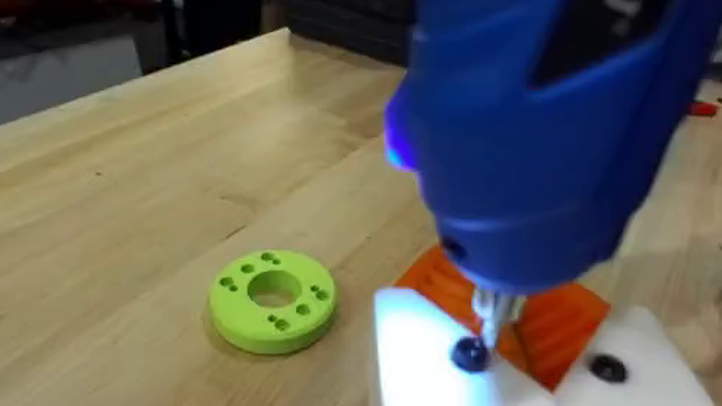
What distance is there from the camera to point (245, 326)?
0.340m

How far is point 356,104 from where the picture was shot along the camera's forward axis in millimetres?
674

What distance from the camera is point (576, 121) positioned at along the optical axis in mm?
96

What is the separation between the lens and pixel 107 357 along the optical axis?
0.335 m

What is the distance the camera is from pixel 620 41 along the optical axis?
90mm

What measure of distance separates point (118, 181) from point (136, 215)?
2.34 inches

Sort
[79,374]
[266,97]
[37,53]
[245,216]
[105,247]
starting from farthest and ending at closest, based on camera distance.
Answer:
[37,53] > [266,97] > [245,216] > [105,247] > [79,374]

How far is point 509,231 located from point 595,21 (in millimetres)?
43

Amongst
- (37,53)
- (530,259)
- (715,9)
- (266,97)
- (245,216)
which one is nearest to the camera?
(715,9)

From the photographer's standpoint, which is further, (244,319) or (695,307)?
(695,307)

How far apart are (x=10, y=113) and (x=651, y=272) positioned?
5.012 feet

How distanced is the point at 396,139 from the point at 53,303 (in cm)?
34.6

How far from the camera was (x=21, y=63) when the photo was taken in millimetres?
1368

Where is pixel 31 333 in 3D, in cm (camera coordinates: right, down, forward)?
(-21.9, 8.7, 34.5)

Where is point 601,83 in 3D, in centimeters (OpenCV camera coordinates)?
(4.1, -2.0, 9.2)

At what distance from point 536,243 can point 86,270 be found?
376mm

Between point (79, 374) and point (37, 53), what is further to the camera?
point (37, 53)

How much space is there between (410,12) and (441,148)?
0.684 meters

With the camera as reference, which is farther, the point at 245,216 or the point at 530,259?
the point at 245,216

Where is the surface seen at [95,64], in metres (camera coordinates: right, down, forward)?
(-0.743, -0.385, 1.492)

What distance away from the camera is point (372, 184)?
1.734 feet

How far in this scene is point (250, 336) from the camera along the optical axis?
0.336m

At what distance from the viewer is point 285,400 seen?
1.049ft
